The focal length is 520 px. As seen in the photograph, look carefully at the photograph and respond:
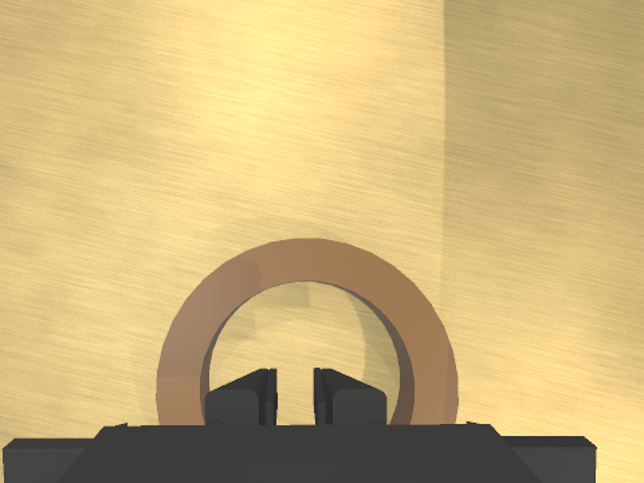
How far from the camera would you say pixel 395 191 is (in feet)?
0.714

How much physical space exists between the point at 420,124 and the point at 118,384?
0.162 meters

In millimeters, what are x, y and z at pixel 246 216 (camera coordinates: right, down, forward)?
(-31, -10, 212)

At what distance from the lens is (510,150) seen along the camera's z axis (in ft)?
0.731

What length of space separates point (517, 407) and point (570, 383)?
24 mm

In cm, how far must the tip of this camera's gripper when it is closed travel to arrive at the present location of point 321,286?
5.5

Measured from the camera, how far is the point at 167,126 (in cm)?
21.3

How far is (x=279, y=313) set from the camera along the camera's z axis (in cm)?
21.0

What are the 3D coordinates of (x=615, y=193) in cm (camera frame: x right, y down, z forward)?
(12.0, -2.0, 22.4)

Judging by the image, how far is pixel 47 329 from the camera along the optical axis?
0.663 ft

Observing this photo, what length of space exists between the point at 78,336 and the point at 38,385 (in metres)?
0.025

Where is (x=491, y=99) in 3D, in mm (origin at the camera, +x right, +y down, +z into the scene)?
(70, -59, 224)

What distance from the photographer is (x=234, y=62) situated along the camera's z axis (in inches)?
8.57

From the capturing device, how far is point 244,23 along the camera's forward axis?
220 millimetres

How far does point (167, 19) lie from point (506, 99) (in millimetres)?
147

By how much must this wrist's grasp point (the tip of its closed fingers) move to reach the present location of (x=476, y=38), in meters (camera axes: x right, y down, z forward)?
(0.074, -0.132, 0.060)

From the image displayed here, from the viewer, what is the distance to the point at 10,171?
0.207 metres

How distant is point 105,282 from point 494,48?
189 millimetres

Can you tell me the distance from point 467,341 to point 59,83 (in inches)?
7.82

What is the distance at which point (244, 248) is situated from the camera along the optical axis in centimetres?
21.1
